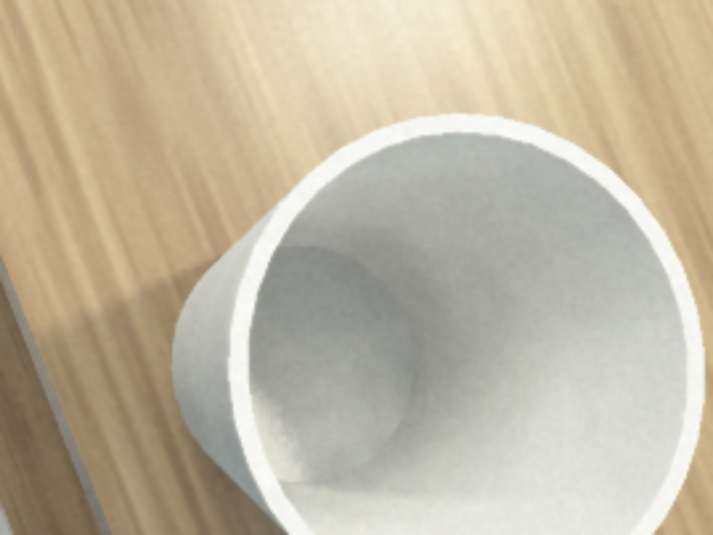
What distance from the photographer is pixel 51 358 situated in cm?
33.3

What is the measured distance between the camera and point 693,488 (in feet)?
1.257

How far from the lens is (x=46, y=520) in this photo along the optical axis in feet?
1.972

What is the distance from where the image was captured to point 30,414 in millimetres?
601

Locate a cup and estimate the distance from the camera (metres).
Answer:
[451,369], 0.342 metres

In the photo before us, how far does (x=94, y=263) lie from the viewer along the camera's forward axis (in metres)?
0.337
